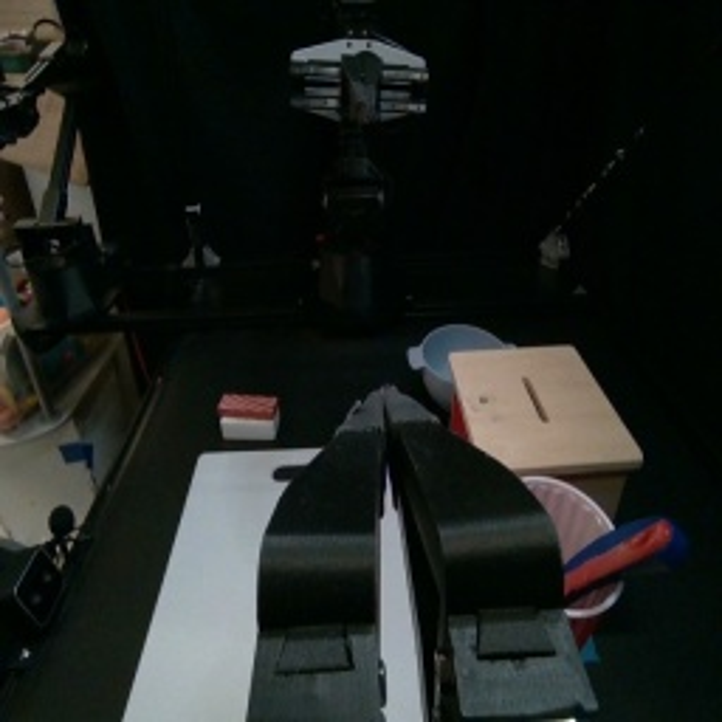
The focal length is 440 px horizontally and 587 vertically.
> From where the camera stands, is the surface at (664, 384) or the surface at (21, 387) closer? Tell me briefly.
The surface at (664, 384) is the nearer one.
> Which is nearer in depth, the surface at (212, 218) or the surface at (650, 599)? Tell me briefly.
The surface at (650, 599) is closest.
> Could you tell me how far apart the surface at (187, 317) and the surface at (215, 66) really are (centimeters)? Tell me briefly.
About 34.6 cm.
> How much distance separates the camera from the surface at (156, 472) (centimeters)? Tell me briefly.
Depth: 53.7 cm.
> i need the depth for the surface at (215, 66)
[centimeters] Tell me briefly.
It's 79.2 cm away.
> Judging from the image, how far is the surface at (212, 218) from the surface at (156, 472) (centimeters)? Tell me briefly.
Estimated: 48.4 cm.
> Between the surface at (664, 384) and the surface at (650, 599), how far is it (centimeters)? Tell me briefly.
Estimated: 31.5 cm.
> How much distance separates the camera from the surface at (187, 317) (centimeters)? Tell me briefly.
76.5 cm.
